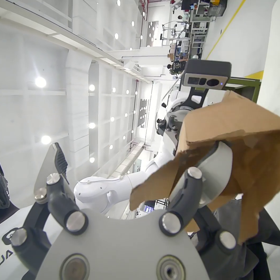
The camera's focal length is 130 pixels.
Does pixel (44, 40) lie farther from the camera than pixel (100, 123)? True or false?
false
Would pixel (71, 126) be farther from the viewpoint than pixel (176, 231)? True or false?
true
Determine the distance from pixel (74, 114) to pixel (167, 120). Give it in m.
Somewhere around 4.40 m.
